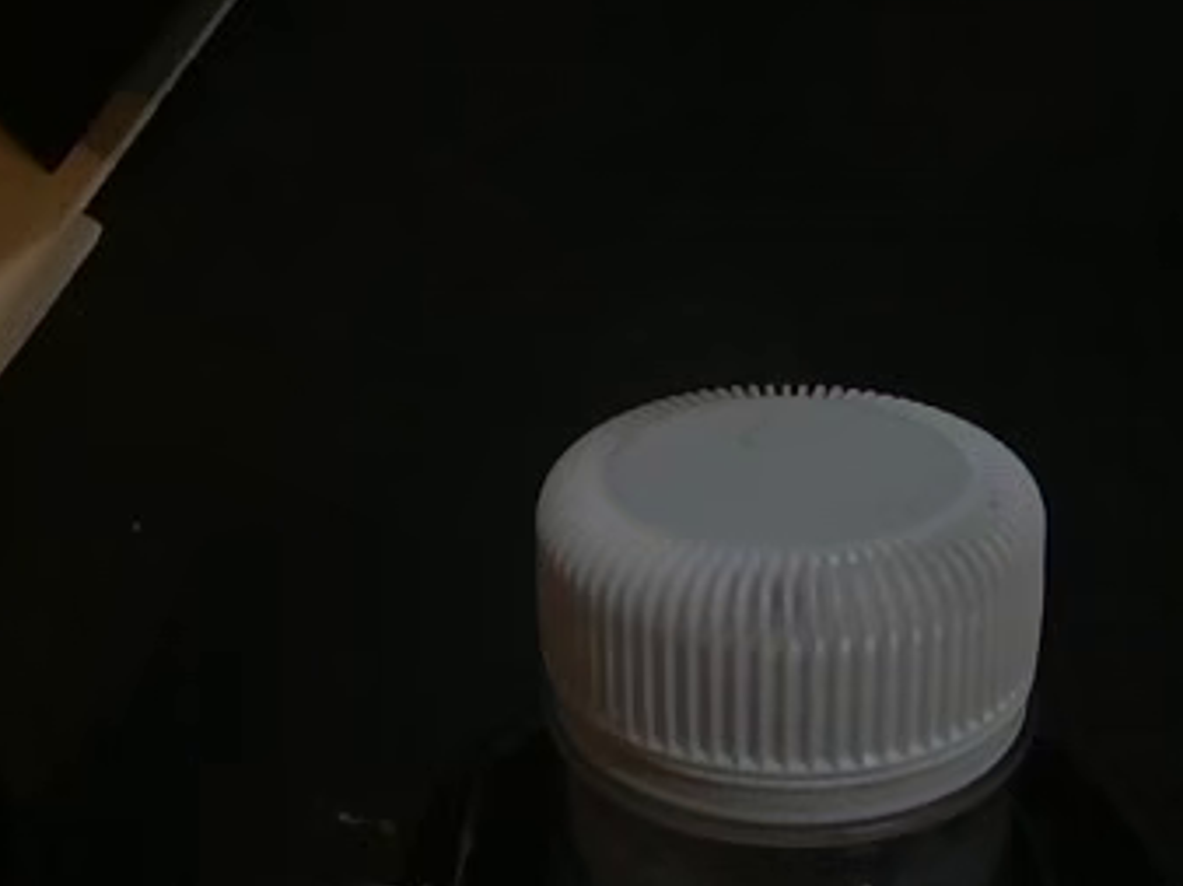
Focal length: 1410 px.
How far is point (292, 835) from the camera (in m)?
0.53
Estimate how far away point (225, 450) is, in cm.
56.2
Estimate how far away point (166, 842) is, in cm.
53.3
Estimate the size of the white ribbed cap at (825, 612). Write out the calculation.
Actual size ~ 2.6 cm
Edges: (540, 612), (1041, 612)
Apparent size = 1041 - 540 = 501 px
